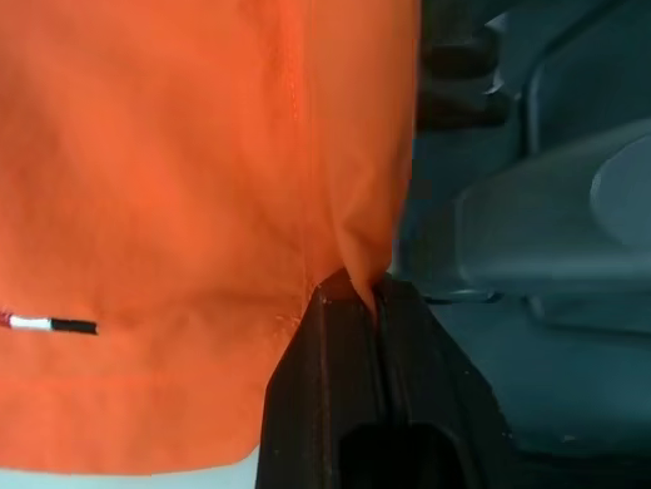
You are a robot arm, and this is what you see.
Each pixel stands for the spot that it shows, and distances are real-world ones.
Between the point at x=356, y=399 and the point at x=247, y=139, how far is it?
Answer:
61mm.
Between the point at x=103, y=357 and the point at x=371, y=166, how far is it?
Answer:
72mm.
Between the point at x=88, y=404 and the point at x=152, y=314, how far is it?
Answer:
27mm.
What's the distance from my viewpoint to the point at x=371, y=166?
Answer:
83mm.
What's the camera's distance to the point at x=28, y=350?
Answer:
110mm.
